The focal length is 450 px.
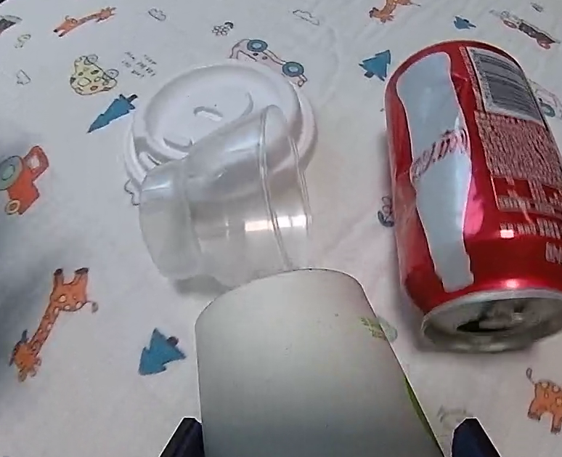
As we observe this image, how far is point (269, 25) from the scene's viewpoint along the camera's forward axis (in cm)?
27.0

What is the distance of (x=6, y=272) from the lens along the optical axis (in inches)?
7.12

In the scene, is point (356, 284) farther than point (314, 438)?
Yes

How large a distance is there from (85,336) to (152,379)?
0.035 meters

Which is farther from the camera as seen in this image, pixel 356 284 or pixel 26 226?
pixel 26 226

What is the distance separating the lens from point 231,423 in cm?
9.5

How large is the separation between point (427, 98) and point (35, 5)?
35.9 cm

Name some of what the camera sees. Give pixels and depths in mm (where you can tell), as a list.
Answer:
- white paper cup (322,443): 82 mm
- white lid (191,109): 202 mm
- clear plastic cup (231,214)
- red can (481,182): 122 mm

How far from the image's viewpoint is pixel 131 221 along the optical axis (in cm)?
19.1

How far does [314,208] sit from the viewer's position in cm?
19.2

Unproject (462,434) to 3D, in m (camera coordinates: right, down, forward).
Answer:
(0.044, 0.049, 0.094)

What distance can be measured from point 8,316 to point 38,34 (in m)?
0.237

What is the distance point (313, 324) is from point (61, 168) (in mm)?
173

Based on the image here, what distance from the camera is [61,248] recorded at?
0.610 feet

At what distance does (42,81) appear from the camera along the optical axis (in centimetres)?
25.4

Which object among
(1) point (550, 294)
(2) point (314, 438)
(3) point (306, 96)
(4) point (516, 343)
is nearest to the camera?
(2) point (314, 438)

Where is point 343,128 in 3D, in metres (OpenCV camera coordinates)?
(0.030, -0.050, 0.217)

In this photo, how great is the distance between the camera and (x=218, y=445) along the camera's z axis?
0.096 m
